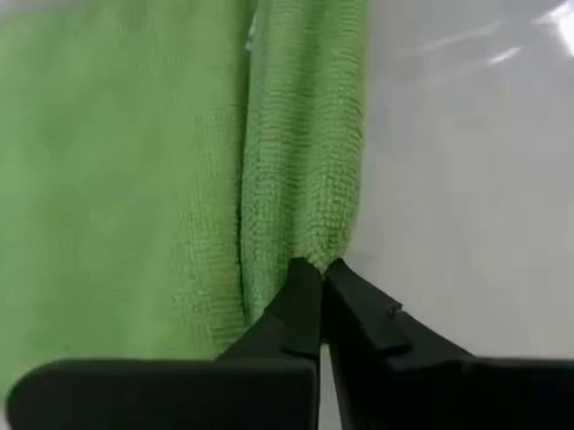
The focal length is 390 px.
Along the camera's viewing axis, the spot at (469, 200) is 14 centimeters out.
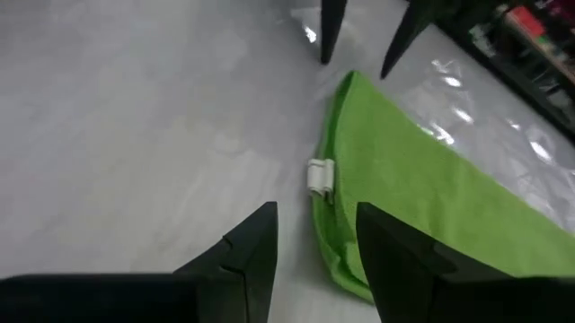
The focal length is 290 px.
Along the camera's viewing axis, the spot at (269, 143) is 16 centimeters out.
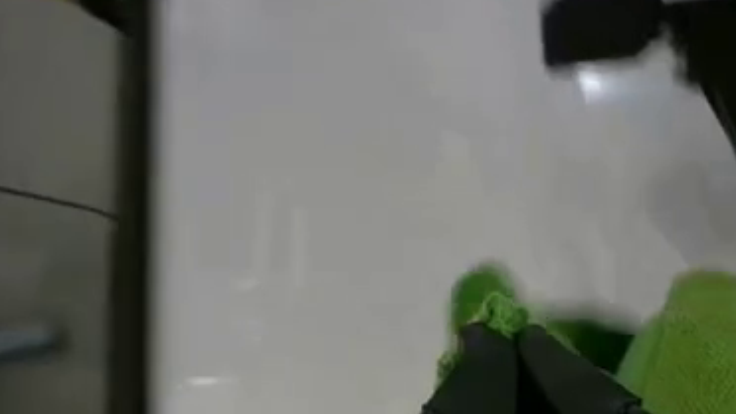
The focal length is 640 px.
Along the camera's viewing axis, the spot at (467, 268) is 40 centimeters out.
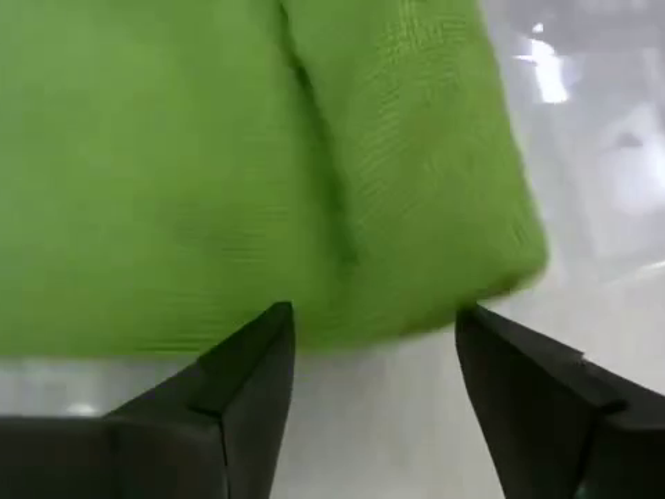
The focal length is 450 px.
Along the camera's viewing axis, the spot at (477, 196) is 11 centimeters out.
